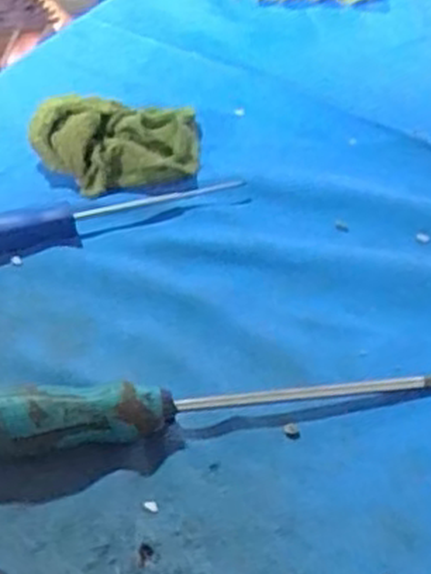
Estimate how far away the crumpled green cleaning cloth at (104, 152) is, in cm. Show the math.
Endpoints: (28, 139), (201, 152)
Actual span ≈ 10.6 cm
Apparent span = √((201 − 28)² + (152 − 139)²) = 173 px
Focal length ≈ 820 px
Distance from the camera = focal length × actual span ÷ apparent span = 820 × 10.6 ÷ 173 = 50.2 cm
